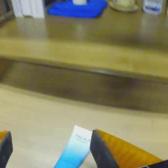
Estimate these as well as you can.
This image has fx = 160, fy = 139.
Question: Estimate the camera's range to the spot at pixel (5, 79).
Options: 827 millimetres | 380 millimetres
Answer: 380 millimetres

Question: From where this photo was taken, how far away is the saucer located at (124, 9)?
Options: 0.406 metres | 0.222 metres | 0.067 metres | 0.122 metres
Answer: 0.406 metres

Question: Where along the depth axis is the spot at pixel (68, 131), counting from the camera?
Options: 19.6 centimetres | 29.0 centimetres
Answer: 29.0 centimetres

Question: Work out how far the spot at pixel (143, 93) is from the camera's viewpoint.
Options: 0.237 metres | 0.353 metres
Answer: 0.353 metres

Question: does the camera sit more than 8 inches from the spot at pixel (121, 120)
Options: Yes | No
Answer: Yes

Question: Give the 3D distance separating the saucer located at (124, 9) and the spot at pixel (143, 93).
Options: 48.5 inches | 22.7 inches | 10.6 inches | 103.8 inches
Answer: 10.6 inches

